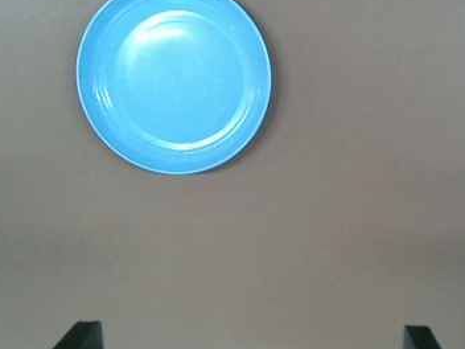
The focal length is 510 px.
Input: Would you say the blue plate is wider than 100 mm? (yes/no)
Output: Yes.
